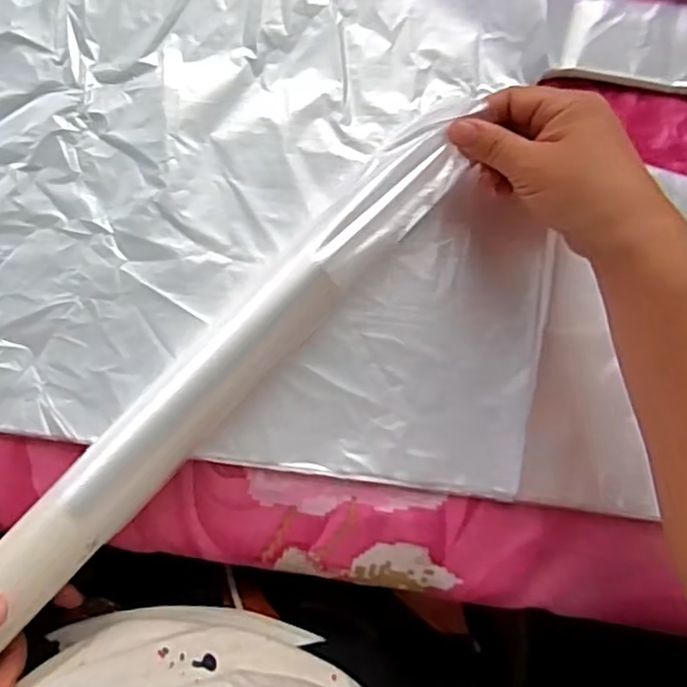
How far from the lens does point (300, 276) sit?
0.338 metres

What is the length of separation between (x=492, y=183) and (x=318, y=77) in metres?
0.120

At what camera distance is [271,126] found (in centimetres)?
36.8

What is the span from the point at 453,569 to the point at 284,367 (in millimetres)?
148

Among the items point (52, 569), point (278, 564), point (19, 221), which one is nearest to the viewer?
point (52, 569)

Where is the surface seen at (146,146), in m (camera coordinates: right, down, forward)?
(-0.117, -0.117, 0.352)

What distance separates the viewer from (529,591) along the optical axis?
0.404m

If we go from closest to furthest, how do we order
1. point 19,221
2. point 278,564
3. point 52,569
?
point 52,569 → point 19,221 → point 278,564

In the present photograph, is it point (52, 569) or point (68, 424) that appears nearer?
point (52, 569)

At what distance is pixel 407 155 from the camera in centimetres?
35.4

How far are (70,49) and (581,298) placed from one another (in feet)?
1.106

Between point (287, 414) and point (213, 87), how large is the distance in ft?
0.649

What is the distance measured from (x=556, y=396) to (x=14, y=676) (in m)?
0.330

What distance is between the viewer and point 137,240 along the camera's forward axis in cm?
35.1

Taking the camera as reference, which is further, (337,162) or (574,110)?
(337,162)

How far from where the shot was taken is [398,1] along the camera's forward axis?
38.4cm

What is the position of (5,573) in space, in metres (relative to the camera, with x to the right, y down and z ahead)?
(-0.166, 0.111, 0.302)

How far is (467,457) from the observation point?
0.388 meters

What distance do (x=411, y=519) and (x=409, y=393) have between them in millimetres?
70

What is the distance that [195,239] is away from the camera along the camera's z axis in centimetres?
35.8

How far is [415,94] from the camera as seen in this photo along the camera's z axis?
38.7 centimetres

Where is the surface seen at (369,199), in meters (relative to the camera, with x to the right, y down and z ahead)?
(0.012, -0.080, 0.348)
